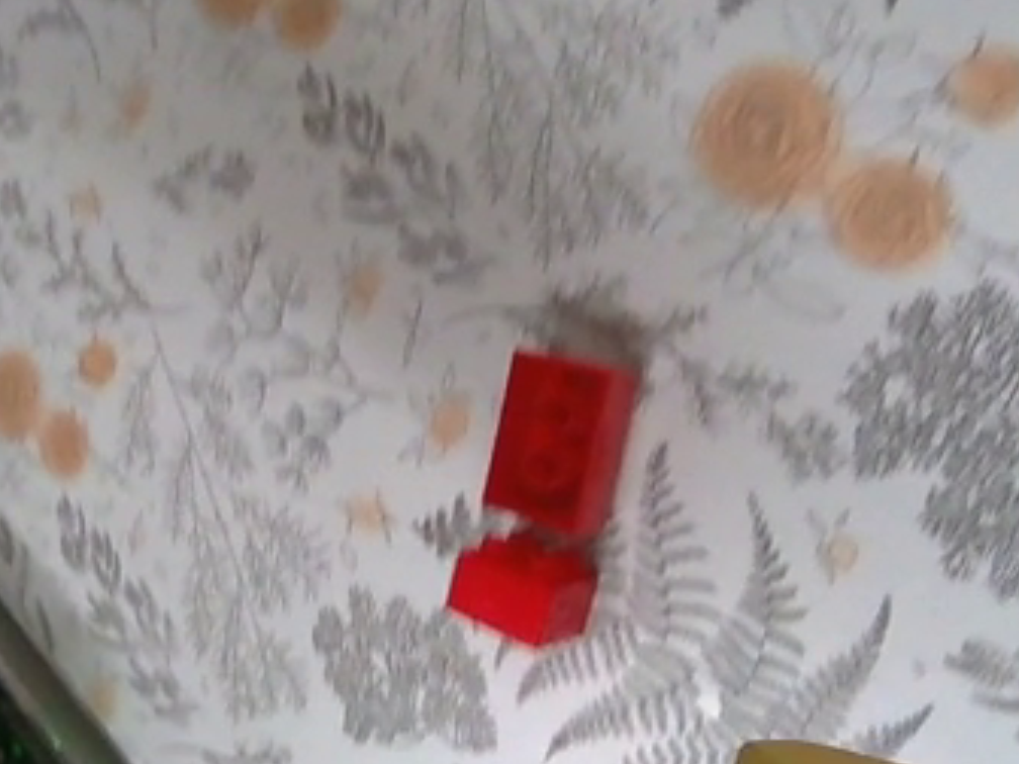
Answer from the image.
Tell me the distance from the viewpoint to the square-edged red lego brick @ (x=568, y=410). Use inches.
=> Looks like 13.3 inches.
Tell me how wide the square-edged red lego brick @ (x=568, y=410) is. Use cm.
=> 3.6 centimeters or so.
